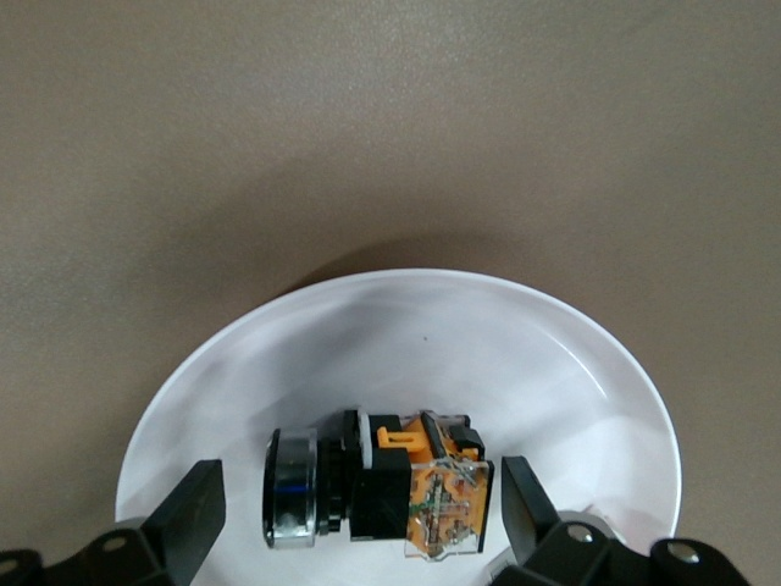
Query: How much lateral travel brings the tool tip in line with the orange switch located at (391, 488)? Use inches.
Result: right by 0.4in
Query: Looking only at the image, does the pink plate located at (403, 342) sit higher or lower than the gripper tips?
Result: higher
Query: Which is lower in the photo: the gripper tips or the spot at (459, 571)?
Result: the spot at (459, 571)
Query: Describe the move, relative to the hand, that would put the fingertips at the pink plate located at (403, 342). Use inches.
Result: right by 0.6in, up by 1.8in and back by 0.3in
